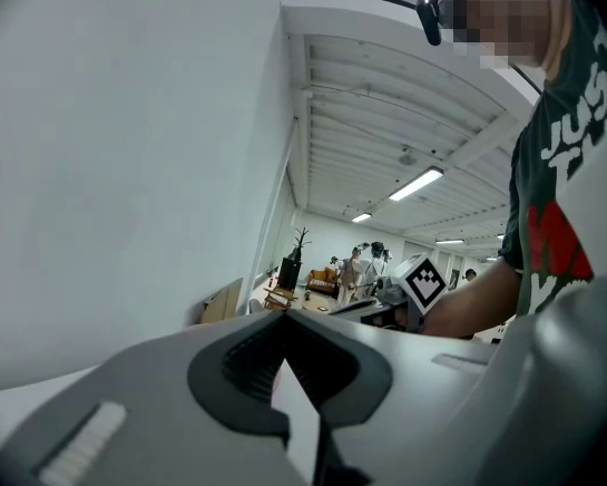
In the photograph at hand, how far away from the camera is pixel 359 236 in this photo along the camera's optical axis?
543.4 cm

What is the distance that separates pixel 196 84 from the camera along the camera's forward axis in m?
0.312

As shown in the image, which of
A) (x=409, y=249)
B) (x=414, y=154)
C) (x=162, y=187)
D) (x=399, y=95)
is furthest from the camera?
(x=409, y=249)

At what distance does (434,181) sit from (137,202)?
11.088 feet

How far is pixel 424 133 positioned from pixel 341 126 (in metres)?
0.980

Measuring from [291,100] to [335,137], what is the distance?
0.932 metres

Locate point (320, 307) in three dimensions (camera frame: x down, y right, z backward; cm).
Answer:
(112.9, 30.2, -289.3)

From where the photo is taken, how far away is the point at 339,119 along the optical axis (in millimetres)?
1677

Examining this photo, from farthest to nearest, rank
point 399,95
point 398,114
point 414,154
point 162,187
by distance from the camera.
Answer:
point 414,154 → point 398,114 → point 399,95 → point 162,187

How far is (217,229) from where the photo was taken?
73.2 centimetres

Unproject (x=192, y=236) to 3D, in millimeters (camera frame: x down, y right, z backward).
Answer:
(-18, -413, -548)

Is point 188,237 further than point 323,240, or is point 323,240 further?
point 323,240

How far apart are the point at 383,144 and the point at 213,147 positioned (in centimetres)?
216.1

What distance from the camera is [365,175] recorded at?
2.841 meters

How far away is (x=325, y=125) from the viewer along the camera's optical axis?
1831 millimetres

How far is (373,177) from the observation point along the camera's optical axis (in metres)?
2.846

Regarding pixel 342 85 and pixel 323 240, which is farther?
pixel 323 240

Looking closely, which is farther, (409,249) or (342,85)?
(409,249)

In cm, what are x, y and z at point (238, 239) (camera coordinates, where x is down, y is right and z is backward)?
(-2.2, -41.3, -102.7)

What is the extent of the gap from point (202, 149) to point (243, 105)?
349 mm

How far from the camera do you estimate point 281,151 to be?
1.450 m

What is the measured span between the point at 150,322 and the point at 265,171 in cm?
116.0

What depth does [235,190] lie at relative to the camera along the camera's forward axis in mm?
805
